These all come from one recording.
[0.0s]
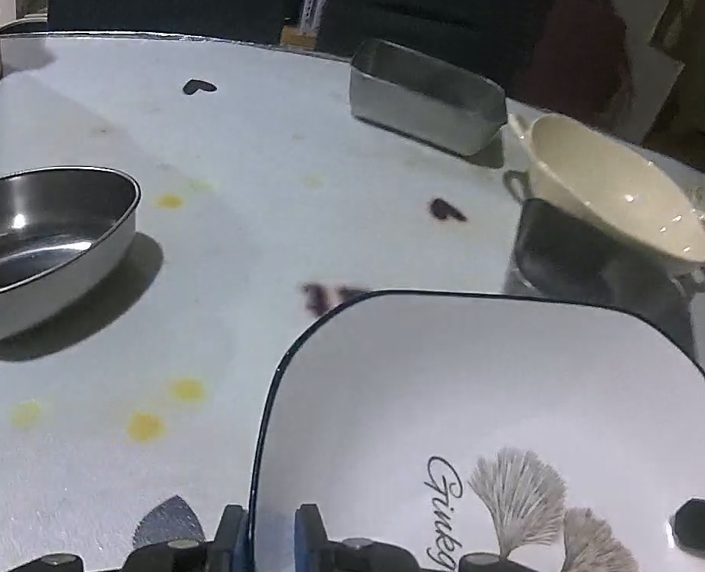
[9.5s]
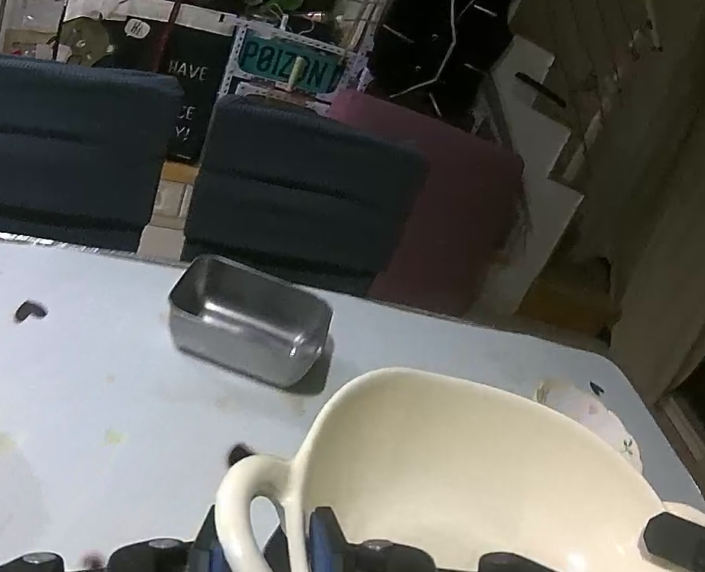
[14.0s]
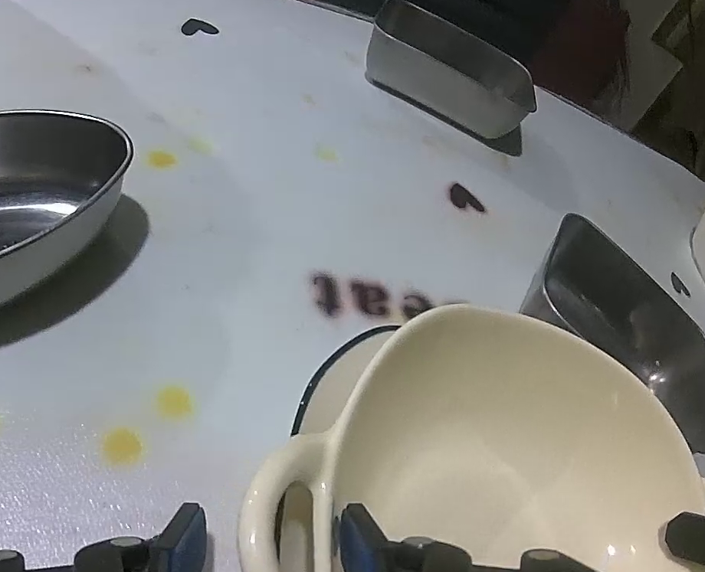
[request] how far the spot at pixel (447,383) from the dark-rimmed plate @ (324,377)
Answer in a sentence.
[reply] It's about 51 millimeters.
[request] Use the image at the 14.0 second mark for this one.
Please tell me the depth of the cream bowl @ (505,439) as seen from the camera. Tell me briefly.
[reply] 227 millimeters.
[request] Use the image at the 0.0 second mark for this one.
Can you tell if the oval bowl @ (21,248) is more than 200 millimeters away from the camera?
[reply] yes
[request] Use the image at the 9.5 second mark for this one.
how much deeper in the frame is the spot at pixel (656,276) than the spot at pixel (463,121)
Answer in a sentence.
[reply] My estimate is 606 millimeters.
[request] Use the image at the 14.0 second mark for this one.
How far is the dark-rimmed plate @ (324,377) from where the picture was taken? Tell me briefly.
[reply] Roughly 234 millimeters.
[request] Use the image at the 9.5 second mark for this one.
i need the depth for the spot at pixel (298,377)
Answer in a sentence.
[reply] I'd estimate 479 millimeters.
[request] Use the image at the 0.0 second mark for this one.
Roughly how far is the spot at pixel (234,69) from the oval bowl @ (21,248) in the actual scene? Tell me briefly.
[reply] Just about 304 millimeters.
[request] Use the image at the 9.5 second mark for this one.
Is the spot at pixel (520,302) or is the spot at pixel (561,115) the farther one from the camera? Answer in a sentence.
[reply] The spot at pixel (520,302), it's more distant.
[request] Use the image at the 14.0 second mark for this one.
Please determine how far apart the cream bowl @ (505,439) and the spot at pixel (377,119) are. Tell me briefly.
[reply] Roughly 252 millimeters.
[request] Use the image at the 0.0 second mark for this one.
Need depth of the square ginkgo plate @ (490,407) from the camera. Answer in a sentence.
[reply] That's 200 millimeters.
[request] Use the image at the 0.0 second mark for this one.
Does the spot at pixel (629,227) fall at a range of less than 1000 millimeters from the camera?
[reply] yes
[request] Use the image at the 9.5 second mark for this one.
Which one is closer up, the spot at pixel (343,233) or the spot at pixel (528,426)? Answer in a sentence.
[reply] It looks like the spot at pixel (528,426) is nearer.
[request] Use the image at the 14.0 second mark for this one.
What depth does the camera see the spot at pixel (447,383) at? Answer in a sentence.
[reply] The depth is 216 millimeters.
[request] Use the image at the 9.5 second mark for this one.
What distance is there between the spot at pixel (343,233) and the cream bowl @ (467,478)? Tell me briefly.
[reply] 836 millimeters
